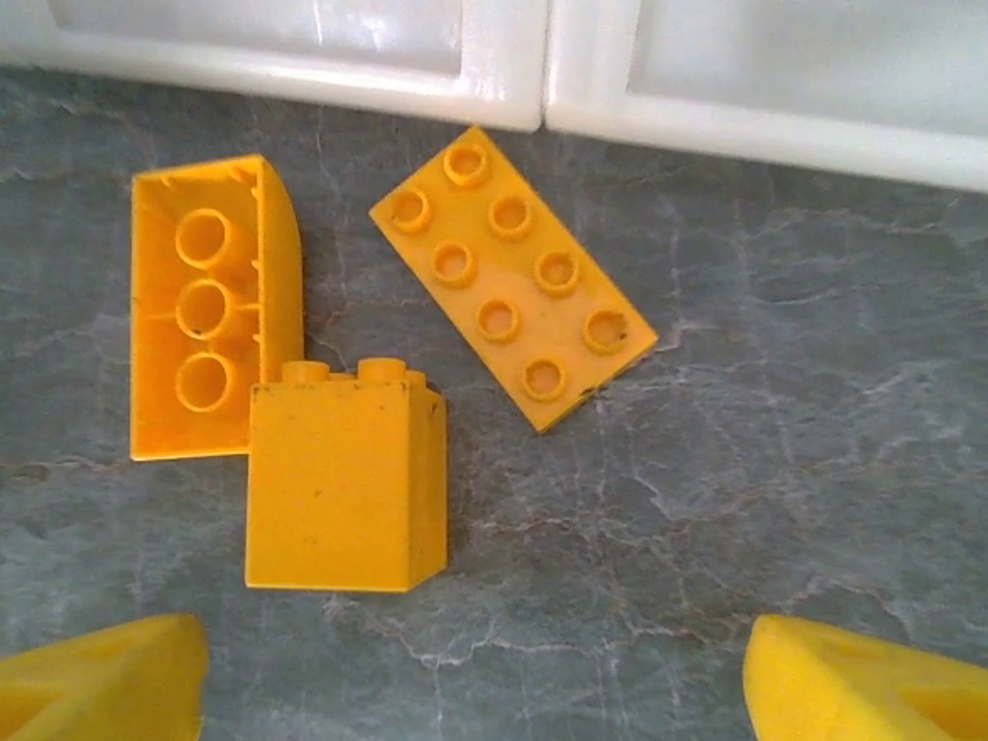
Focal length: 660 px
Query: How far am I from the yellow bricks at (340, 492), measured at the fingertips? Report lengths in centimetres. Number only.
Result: 4.2
